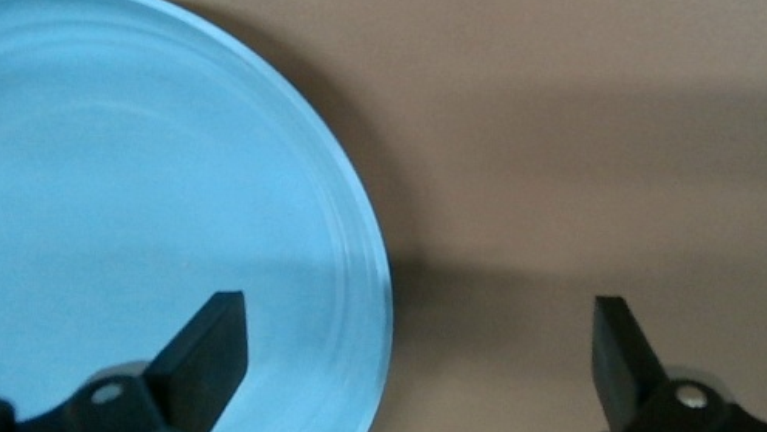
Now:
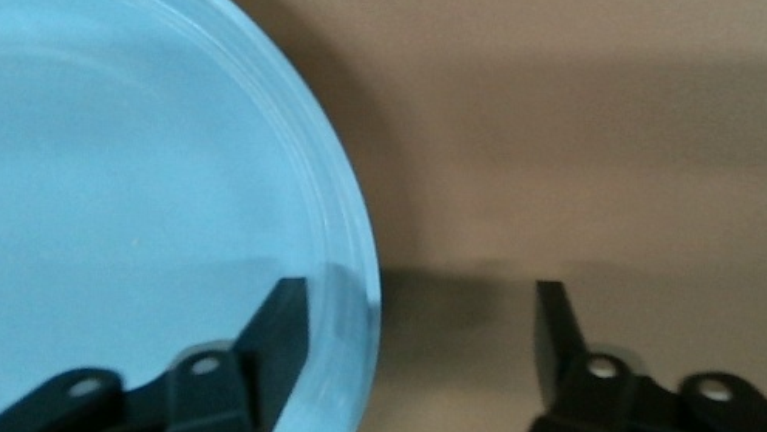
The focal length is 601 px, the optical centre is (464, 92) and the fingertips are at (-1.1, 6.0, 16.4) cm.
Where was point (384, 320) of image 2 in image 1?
[399, 304]
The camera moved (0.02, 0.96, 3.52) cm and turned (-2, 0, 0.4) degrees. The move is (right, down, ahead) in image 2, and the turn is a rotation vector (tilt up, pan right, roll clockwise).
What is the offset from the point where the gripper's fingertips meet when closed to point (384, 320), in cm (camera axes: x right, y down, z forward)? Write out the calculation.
Match in image 1: (399, 304)
Lens distortion: too large to triangulate
Depth ≈ 17.6 cm
Right of the camera = (x - centre x) · depth / focal length = (384 - 464) · 17.6 / 601 = -2.3 cm
Down from the camera = (y - centre y) · depth / focal length = (320 - 92) · 17.6 / 601 = 6.7 cm
From the fingertips = (right, down, depth) - fingertips = (-2.3, 6.7, 17.6) - (-1.1, 6.0, 16.4) = (-1.2, 0.7, 1.2) cm
Between the fingers? maybe
